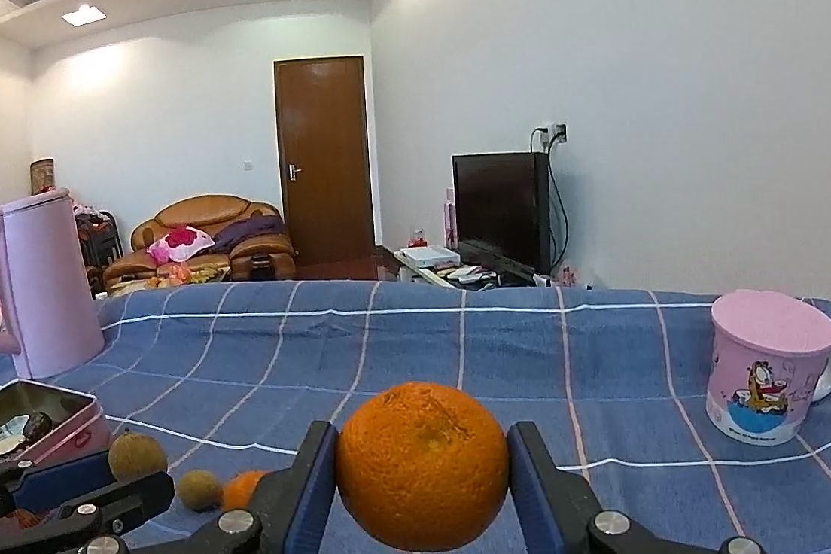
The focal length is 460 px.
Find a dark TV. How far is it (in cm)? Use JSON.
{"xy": [503, 203], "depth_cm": 176.6}
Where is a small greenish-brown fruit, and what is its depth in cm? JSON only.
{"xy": [135, 455], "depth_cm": 15.4}
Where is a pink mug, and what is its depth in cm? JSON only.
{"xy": [780, 357], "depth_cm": 22.4}
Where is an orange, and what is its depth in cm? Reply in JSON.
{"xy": [420, 458], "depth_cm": 10.2}
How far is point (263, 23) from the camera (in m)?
3.626
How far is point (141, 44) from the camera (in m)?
3.269
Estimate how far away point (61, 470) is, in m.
0.137
